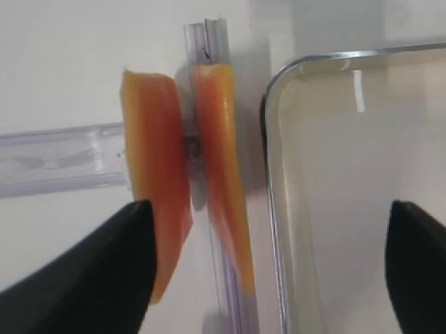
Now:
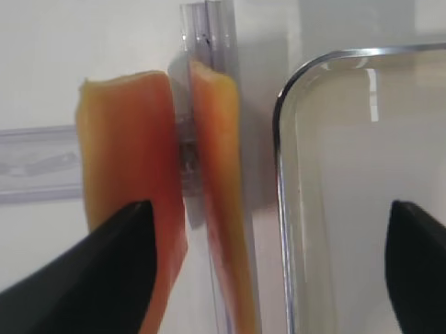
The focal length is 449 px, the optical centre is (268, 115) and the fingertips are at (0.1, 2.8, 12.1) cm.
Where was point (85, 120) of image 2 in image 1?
[127, 102]
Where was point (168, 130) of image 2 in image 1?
[176, 125]
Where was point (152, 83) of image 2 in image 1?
[166, 83]
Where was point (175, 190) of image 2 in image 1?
[182, 176]
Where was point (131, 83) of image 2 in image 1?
[154, 78]
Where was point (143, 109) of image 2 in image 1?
[161, 103]
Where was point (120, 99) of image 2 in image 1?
[148, 90]
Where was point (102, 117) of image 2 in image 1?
[138, 102]
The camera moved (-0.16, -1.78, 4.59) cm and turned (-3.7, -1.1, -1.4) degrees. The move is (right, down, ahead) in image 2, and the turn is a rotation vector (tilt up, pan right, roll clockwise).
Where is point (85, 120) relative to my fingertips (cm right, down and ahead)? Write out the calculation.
Match in image 1: (127, 102)
Lens distortion: small
With the camera's turn undone = (127, 102) rotated by (3.7, 1.1, 1.4) degrees = (137, 70)
Disparity in x = 137 − 85 = 52 px
Pixels from centre = 137 − 268 = -131 px
Depth = (focal length × move right − pixels from centre × move ahead) / disparity = (449 × (-0.16) − (-131) × 4.59) / 52 = (-71.84 − (-601.29)) / 52 = 529.45 / 52 = 10.2 cm
Right of the camera = (x − centre x) × depth / focal length = (85 − 268) × 10.2 / 449 = -4.2 cm
Down from the camera = (y − centre y) × depth / focal length = (120 − 115) × 10.2 / 449 = 0.1 cm
Offset = (right, down, depth) − fingertips = (-4.2, 0.1, 10.2) − (0.1, 2.8, 12.1) = (-4.3, -2.7, -1.9) cm
Between the fingers? no
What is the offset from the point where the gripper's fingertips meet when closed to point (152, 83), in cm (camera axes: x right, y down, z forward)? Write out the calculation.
Match in image 1: (166, 83)
Lens distortion: small
With the camera's turn undone = (166, 83) rotated by (3.7, 1.1, 1.4) degrees = (176, 51)
Disparity in y = 51 − 83 = -32 px
Pixels from centre = 51 − 115 = -64 px
Depth = (focal length × move down − pixels from centre × move ahead) / disparity = (449 × (-1.78) − (-64) × 4.59) / (-32) = (-799.22 − (-293.76)) / (-32) = -505.46 / (-32) = 15.8 cm
Right of the camera = (x − centre x) × depth / focal length = (152 − 268) × 15.8 / 449 = -4.1 cm
Down from the camera = (y − centre y) × depth / focal length = (83 − 115) × 15.8 / 449 = -1.1 cm
Offset = (right, down, depth) − fingertips = (-4.1, -1.1, 15.8) − (0.1, 2.8, 12.1) = (-4.2, -3.9, 3.7) cm
Between the fingers? no
